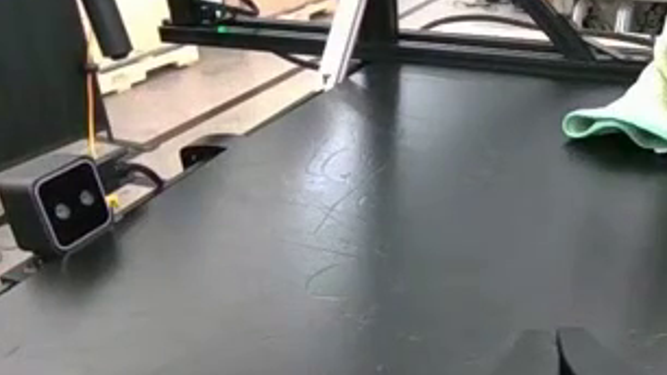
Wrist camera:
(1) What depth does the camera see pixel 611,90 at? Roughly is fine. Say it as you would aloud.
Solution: Sixty-four centimetres
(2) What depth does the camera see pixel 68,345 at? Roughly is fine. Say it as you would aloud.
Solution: Thirty-six centimetres
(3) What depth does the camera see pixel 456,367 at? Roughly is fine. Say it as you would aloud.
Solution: Thirty-one centimetres
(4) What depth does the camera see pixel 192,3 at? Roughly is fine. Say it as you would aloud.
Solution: Eighty-eight centimetres
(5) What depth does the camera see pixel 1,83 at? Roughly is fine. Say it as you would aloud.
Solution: Two hundred fifty-four centimetres
